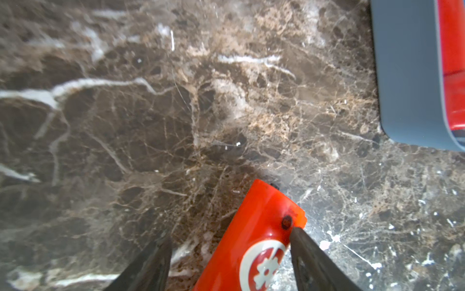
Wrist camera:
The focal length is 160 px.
### Side of the loose red flashlight @ <253, 227> with respect to the end effector: left or right?
(1) left (2) right
(2) right

### distance camera the loose red flashlight @ <253, 227>
(1) 89 mm (2) 23 mm (3) 45 mm
(1) 89 mm

